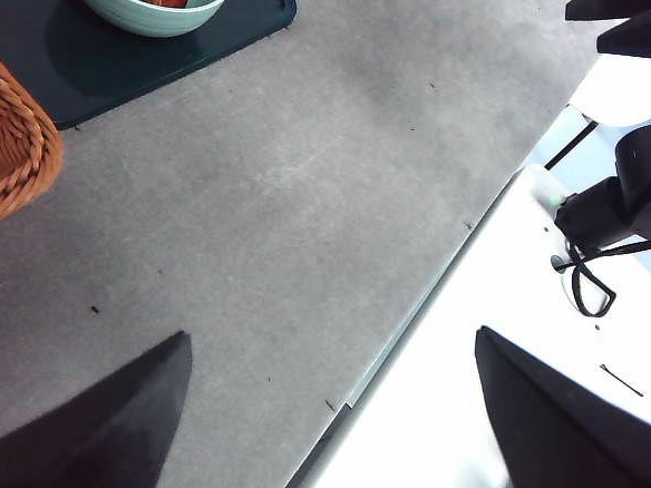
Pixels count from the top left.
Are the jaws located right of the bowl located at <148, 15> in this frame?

yes

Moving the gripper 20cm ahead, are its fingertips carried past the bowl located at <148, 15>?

no

